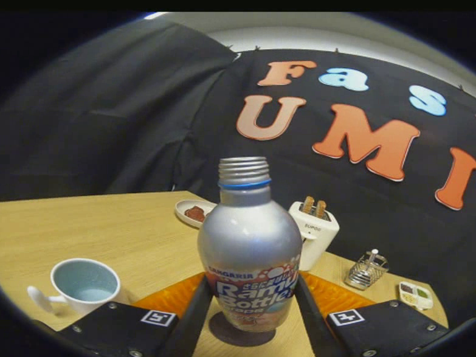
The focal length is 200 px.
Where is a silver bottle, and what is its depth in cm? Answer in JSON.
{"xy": [249, 259], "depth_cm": 9.7}
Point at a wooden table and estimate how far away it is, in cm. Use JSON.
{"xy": [109, 234], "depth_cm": 33.5}
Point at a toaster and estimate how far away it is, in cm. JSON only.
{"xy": [314, 232], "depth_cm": 42.9}
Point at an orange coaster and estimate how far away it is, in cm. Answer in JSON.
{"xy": [335, 295], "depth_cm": 10.2}
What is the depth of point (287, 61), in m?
0.610
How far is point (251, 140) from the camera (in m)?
0.763
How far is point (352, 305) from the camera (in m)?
0.089
